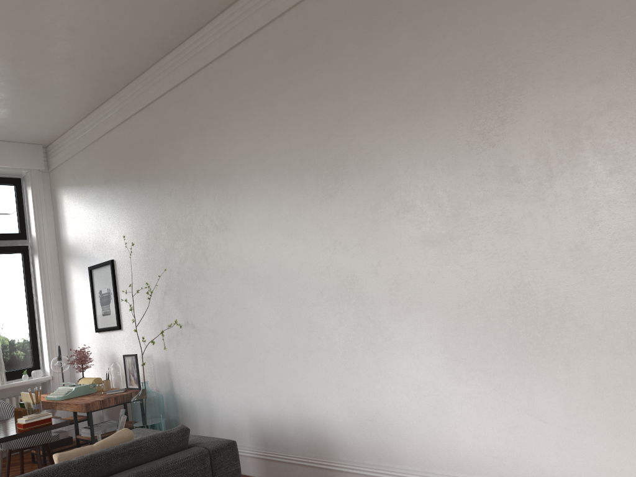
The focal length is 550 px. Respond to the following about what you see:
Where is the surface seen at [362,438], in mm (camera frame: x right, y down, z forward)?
(315, 1329, 3901)

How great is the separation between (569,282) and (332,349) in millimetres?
1785

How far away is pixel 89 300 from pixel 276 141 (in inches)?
151

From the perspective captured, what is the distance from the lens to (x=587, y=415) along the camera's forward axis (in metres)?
2.85

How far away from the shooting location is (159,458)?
10.5 ft

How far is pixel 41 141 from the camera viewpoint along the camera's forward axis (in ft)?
24.1

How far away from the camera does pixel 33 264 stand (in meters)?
7.51

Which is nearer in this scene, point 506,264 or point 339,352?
point 506,264

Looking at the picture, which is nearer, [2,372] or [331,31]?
[331,31]

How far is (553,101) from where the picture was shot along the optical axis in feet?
9.52

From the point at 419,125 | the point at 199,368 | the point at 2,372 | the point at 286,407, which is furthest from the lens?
the point at 2,372

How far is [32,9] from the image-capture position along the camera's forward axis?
4342mm

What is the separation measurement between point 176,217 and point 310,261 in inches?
74.0

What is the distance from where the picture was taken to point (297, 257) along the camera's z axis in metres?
4.29

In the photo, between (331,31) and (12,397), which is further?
(12,397)

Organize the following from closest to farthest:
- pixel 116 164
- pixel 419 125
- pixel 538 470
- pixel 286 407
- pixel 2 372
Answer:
pixel 538 470, pixel 419 125, pixel 286 407, pixel 116 164, pixel 2 372

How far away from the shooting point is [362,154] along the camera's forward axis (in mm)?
3800

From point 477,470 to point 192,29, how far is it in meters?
4.28

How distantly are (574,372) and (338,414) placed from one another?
1766mm

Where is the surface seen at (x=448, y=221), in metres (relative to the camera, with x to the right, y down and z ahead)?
(0.80, -0.18, 3.36)

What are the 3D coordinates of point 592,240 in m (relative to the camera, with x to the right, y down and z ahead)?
(1.39, -0.05, 2.79)

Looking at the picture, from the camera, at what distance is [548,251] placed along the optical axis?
2952 millimetres

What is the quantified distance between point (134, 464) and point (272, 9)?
11.2 ft
